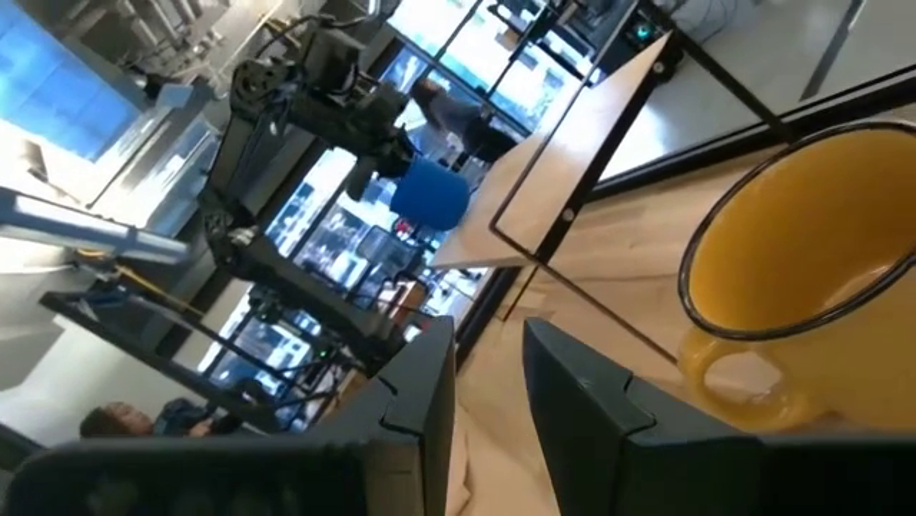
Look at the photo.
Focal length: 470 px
The left/right displacement of the yellow mug relative to the tool tip is 6.9 inches right.
Counting only the direction the gripper points, the yellow mug is ahead of the jaw tips by 5.3 inches.
